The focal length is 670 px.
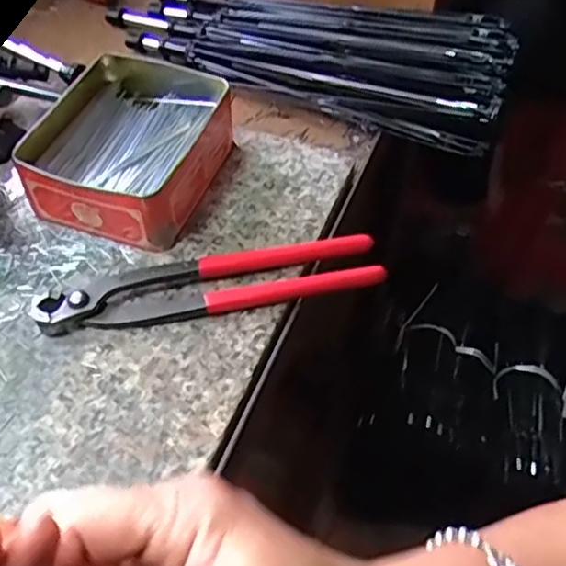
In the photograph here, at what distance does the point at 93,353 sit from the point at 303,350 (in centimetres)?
62.0

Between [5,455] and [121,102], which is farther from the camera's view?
[121,102]

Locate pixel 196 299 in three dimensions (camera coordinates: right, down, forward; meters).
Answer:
(-0.051, 0.009, 0.394)

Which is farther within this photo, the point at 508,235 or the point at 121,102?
the point at 508,235

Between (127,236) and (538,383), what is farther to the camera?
(538,383)

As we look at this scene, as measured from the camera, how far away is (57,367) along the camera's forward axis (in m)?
0.366

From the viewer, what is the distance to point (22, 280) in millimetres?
401

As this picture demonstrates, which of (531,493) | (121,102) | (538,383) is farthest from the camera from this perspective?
(538,383)

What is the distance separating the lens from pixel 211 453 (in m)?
0.336

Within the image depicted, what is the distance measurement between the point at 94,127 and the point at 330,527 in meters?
0.775

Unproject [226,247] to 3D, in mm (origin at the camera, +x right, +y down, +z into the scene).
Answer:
(-35, -22, 418)

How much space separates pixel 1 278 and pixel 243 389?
163 millimetres

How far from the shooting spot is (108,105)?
0.463 metres

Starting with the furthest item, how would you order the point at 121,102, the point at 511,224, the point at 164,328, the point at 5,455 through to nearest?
1. the point at 511,224
2. the point at 121,102
3. the point at 164,328
4. the point at 5,455

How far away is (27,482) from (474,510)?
787 millimetres

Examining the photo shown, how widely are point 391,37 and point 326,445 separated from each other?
67.0 centimetres

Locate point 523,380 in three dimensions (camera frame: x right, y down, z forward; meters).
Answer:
(0.364, 0.148, 1.006)

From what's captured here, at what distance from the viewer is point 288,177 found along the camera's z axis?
1.495ft

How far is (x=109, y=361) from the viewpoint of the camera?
36.9cm

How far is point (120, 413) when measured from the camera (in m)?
0.349

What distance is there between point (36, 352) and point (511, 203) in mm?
1088

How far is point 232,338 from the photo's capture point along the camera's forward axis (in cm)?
37.7

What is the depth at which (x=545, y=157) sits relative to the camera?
46.32 inches
